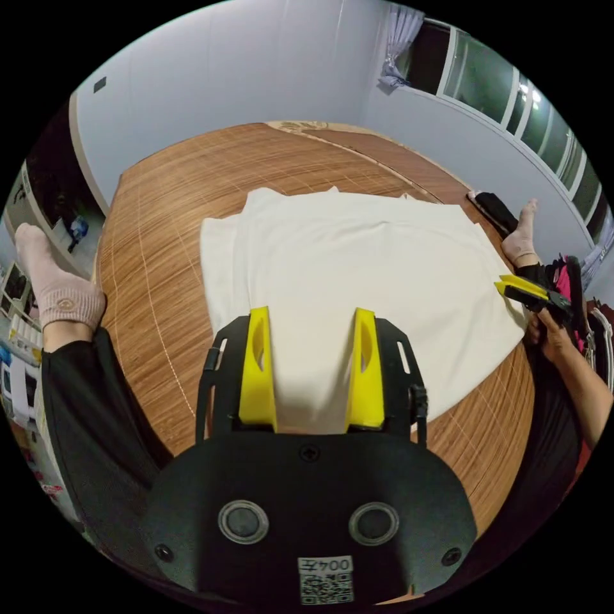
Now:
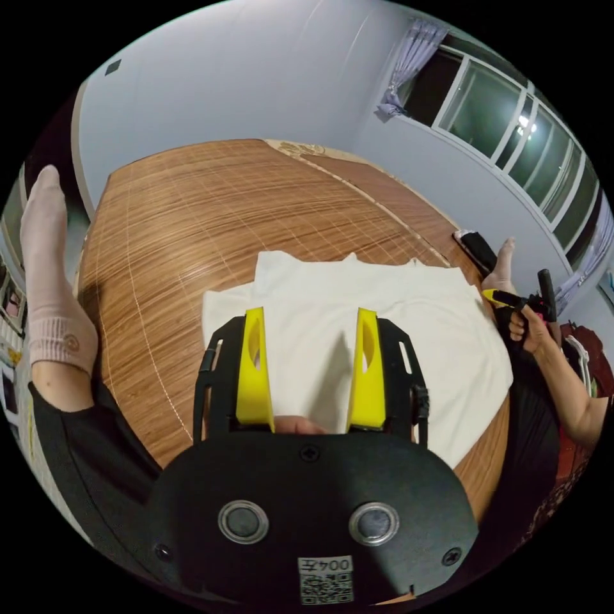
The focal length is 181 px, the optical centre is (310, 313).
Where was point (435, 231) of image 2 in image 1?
[445, 190]
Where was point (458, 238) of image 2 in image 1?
[472, 198]
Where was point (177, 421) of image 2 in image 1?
[159, 344]
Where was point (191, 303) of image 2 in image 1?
[186, 250]
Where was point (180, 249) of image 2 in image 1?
[181, 214]
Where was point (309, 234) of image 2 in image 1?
[298, 189]
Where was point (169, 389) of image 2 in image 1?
[157, 318]
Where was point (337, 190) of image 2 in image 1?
[335, 155]
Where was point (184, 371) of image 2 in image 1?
[172, 302]
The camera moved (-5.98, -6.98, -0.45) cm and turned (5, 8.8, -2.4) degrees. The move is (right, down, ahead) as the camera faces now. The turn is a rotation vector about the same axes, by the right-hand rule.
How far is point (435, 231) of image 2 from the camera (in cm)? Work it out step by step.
In image 1: (445, 190)
Lens distortion: too large to triangulate
Depth by eye ~ 61.3 cm
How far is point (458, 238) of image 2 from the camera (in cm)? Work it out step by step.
In image 1: (472, 198)
Lens distortion: too large to triangulate
Depth by eye ~ 65.6 cm
